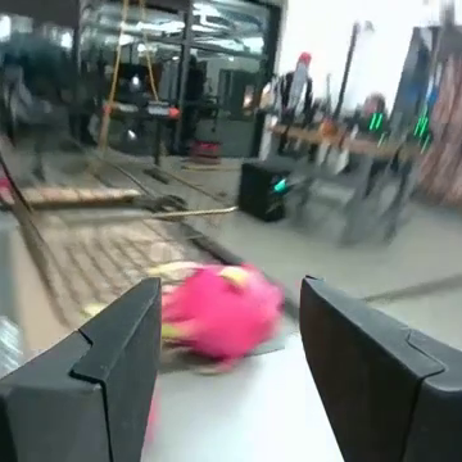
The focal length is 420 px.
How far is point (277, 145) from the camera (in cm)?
395.6
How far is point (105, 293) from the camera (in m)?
0.493
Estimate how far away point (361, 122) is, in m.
3.404
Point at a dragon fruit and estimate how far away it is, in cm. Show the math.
Location: (222, 312)
Endpoints: (168, 287), (275, 332)
Size in pixels = sqrt((275 - 168)^2 + (332 - 287)^2) = 116 px
True size: about 10.7 cm
Distance = focal length * true size / size in pixels = 420 * 10.7 / 116 = 38.7 cm
